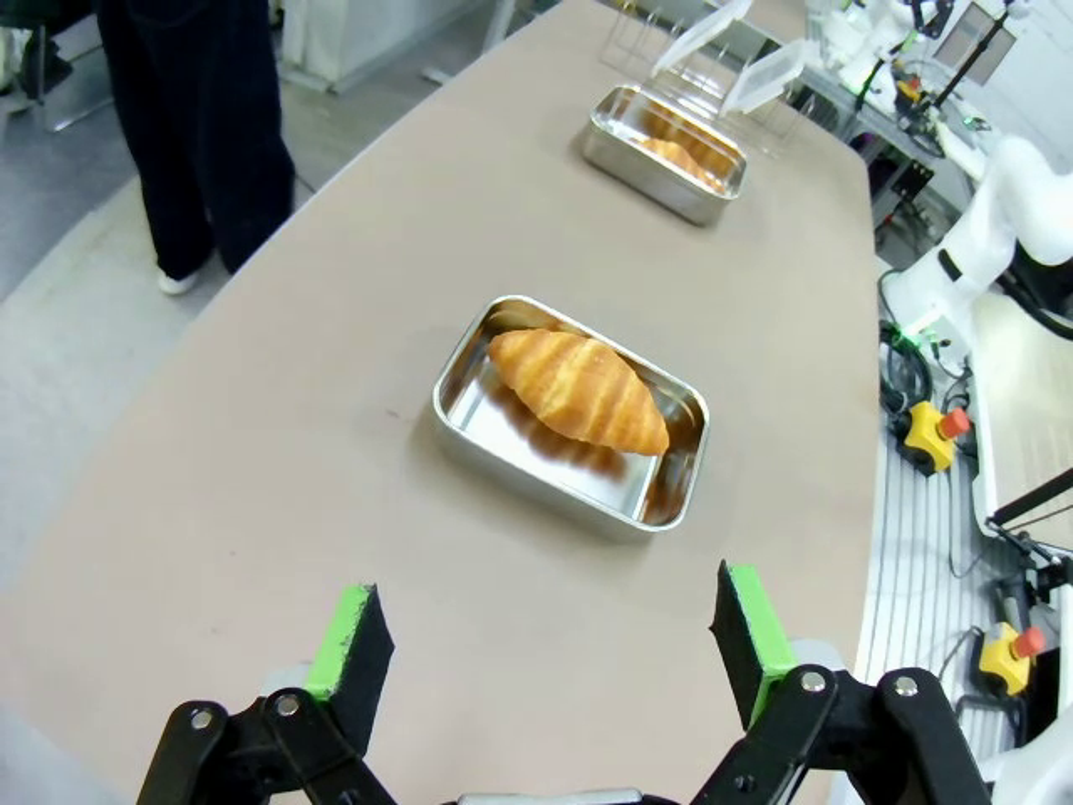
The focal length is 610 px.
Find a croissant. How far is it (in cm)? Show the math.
Location: (567, 376)
Endpoints: (496, 367), (656, 407)
Size in the image = sqrt((656 - 496)^2 + (407 - 367)^2) = 165 px
Physical size ≈ 11.9 cm
Distance = focal length * physical size / size in the image = 610 * 11.9 / 165 = 44.0 cm
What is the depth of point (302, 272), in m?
0.46
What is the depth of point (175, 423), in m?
0.37
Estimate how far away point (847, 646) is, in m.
0.44
